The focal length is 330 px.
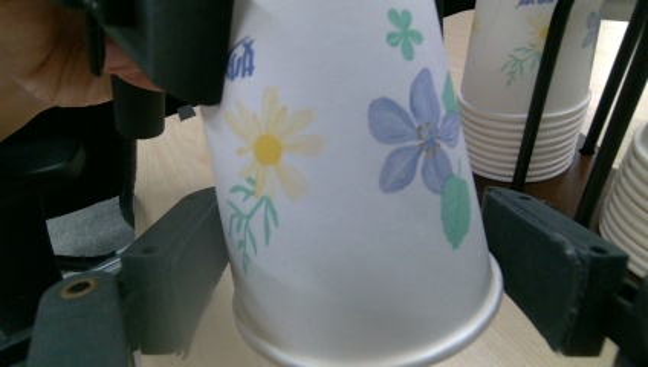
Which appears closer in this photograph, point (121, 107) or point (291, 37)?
point (291, 37)

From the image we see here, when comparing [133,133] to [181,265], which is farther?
[133,133]

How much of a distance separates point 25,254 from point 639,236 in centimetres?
45.4

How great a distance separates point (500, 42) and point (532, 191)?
90 mm

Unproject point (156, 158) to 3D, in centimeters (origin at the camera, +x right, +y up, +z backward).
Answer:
(-17.6, 2.6, -34.9)

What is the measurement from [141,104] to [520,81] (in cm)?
19.2

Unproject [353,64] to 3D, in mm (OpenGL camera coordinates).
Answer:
(5, 20, -55)

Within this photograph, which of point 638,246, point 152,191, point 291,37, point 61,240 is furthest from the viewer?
point 61,240

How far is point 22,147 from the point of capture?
30.0 centimetres

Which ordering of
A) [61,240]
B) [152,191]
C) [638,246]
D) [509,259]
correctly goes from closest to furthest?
[509,259], [638,246], [152,191], [61,240]

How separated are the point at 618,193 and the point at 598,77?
0.232 metres

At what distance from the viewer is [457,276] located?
0.065m

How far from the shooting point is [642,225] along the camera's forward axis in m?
0.138

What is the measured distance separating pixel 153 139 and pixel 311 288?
0.384 metres

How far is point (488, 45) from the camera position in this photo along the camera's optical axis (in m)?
0.177

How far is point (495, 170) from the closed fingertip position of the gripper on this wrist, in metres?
0.138

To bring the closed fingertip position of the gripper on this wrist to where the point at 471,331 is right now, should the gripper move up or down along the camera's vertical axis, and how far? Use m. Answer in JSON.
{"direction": "down", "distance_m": 0.020}

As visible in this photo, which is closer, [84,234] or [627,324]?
[627,324]

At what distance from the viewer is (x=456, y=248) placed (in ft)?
0.205

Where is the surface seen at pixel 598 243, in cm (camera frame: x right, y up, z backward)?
(5.2, -1.1, -6.2)

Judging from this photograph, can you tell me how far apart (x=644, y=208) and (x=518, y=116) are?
70 millimetres

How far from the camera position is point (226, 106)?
62 mm

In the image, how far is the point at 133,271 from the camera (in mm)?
61

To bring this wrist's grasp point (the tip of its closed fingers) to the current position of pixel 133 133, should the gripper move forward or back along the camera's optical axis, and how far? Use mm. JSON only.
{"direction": "forward", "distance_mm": 55}

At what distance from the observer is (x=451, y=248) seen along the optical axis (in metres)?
0.062

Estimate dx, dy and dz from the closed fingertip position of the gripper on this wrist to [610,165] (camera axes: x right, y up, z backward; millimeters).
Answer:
(117, 14, -32)

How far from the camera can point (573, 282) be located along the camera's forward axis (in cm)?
6.1
